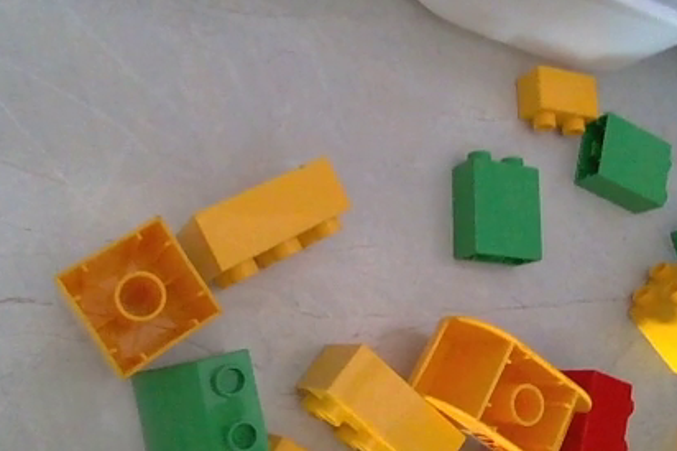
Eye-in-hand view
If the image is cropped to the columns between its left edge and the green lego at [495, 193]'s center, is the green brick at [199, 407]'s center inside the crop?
yes

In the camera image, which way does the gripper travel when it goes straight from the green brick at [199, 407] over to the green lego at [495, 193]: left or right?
right

